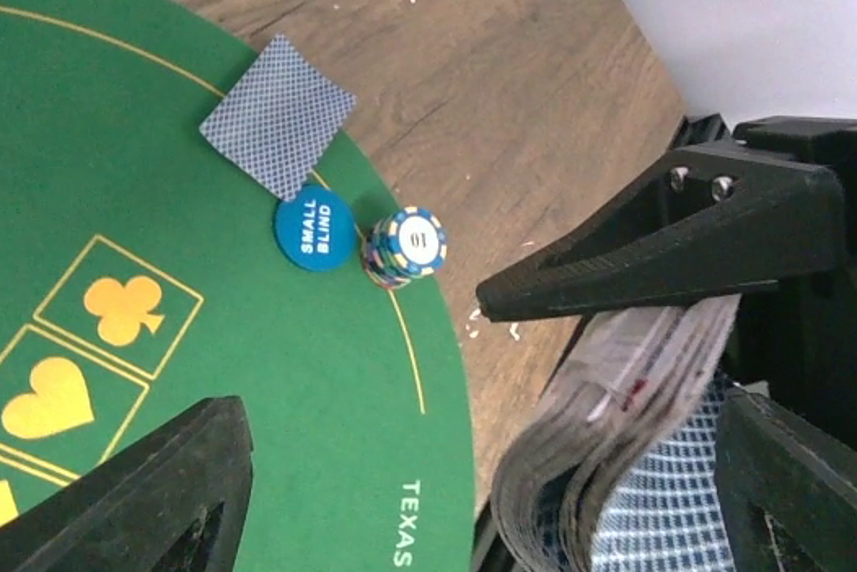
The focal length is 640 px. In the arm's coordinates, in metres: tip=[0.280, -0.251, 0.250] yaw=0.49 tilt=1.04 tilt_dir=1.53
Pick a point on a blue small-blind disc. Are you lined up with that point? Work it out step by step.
Blue small-blind disc: at (313, 233)
Spot straight below the gripper: (102, 458)
Offset right in the image ≈ 0.081 m
Offset up in the image ≈ 0.116 m
Image right, in the arm's axes = (cos(yaw), sin(yaw)) = (cos(0.49), sin(0.49)) = (0.882, 0.471)
Image up, in the arm's axes = (-sin(yaw), cos(yaw)) = (-0.471, 0.882)
Move = offset right * image right + offset up * image up = 0.081 * (0.882, 0.471) + 0.116 * (-0.471, 0.882) = (0.017, 0.140) m
Target = tip + move = (0.280, -0.251) + (0.017, 0.140) = (0.297, -0.111) m
Distance to move = sqrt(0.017^2 + 0.140^2) = 0.141 m
Lined up (within 0.02 m)? 0.141 >= 0.02, so no
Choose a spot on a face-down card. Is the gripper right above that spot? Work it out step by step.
Face-down card: at (279, 113)
Spot straight below the gripper: (102, 458)
Offset right in the image ≈ 0.052 m
Offset up in the image ≈ 0.181 m
Image right, in the arm's axes = (cos(yaw), sin(yaw)) = (cos(0.49), sin(0.49)) = (0.882, 0.471)
Image up, in the arm's axes = (-sin(yaw), cos(yaw)) = (-0.471, 0.882)
Move = offset right * image right + offset up * image up = 0.052 * (0.882, 0.471) + 0.181 * (-0.471, 0.882) = (-0.039, 0.184) m
Target = tip + move = (0.280, -0.251) + (-0.039, 0.184) = (0.241, -0.067) m
Distance to move = sqrt((-0.039)^2 + 0.184^2) = 0.188 m
Lined up (within 0.02 m)? 0.188 >= 0.02, so no
